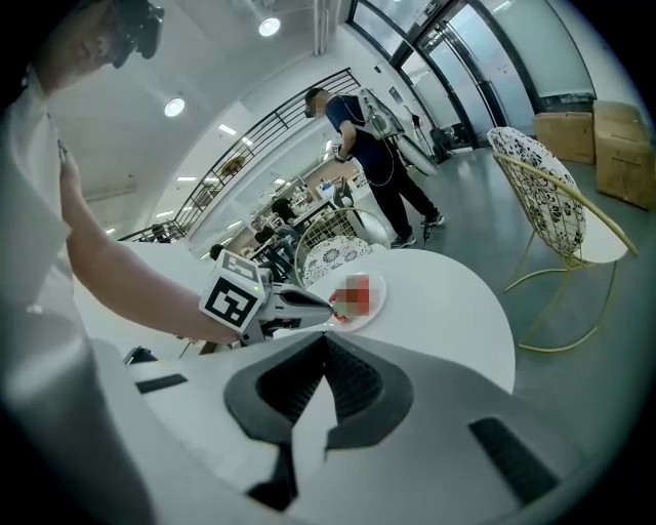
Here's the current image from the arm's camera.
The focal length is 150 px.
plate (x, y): (372, 296)
